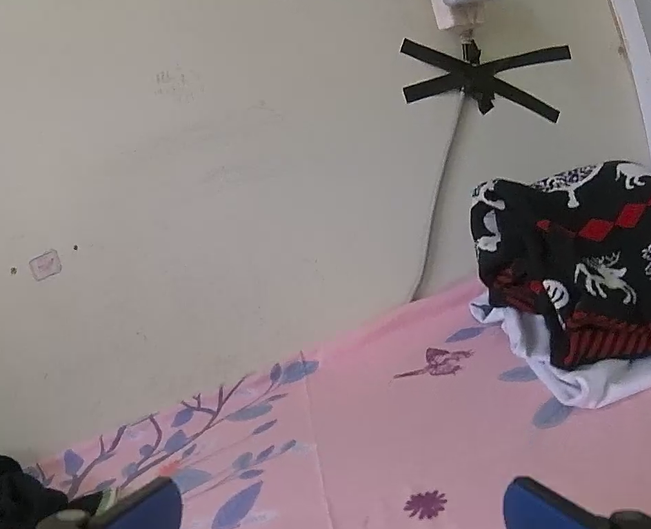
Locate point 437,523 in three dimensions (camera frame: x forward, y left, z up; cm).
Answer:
(23.8, -5.9, -13.3)

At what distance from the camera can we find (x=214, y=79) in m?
0.467

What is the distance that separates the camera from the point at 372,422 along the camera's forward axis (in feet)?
1.201

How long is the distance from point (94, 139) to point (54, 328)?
19.2 cm

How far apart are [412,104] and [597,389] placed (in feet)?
1.116

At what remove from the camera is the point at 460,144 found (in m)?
0.523

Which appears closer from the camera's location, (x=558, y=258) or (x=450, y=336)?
(x=558, y=258)

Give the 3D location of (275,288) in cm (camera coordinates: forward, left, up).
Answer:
(51.1, 5.0, -2.4)

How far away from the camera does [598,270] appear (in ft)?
1.127

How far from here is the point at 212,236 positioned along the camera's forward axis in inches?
19.31

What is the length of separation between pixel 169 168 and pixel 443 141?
275 millimetres

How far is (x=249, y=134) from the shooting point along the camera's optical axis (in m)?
0.482

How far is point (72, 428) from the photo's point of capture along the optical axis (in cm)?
48.8

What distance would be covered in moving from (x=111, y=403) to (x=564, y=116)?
599mm

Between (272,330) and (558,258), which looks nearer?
(558,258)

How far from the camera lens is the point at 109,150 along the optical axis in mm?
458

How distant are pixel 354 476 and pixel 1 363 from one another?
1.313 ft

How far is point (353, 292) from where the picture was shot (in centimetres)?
52.6

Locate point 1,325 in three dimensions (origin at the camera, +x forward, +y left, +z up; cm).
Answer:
(45.7, 34.0, -4.7)

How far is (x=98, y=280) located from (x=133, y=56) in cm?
22.3

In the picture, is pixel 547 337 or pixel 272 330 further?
pixel 272 330
